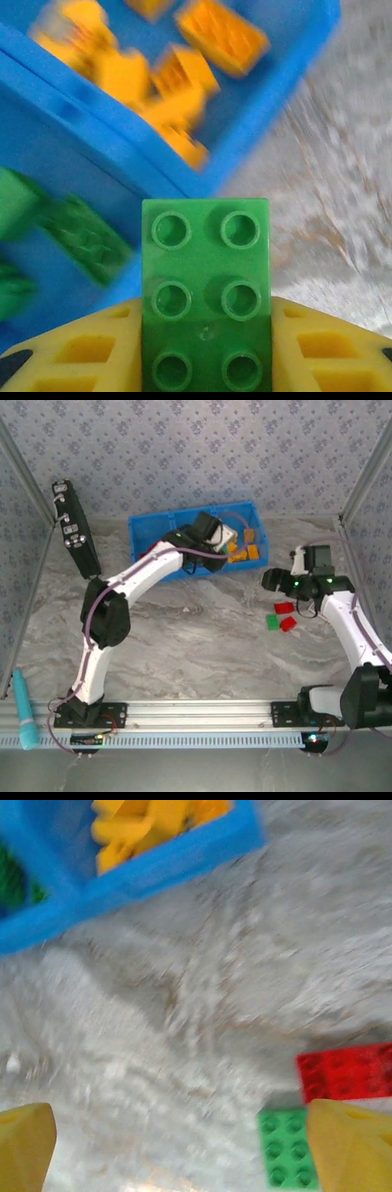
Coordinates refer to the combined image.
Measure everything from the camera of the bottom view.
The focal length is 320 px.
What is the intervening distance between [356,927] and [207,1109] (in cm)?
17.2

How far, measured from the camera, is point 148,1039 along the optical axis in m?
0.276

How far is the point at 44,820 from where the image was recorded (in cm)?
22.8

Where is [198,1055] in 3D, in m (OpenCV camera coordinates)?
(0.002, 0.048, 0.258)

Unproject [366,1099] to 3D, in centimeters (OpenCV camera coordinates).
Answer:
(10.2, 6.2, 19.6)

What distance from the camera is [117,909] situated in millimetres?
303

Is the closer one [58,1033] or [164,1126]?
[164,1126]

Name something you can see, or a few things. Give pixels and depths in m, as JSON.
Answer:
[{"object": "marbled grey tabletop", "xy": [161, 1029], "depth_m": 0.272}, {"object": "flat red brick", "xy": [356, 1070], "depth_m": 0.198}]

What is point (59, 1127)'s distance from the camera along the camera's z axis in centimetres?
30.0

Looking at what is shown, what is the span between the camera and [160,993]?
0.906 feet

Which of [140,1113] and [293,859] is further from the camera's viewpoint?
[140,1113]

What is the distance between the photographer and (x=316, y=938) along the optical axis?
235mm

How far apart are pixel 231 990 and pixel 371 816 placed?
0.158 meters

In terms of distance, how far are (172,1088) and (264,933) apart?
14.5 cm

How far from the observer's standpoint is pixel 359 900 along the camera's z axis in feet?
0.747

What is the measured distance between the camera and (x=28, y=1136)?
77mm

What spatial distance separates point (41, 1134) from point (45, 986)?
10.77 inches

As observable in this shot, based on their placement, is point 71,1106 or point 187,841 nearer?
point 187,841
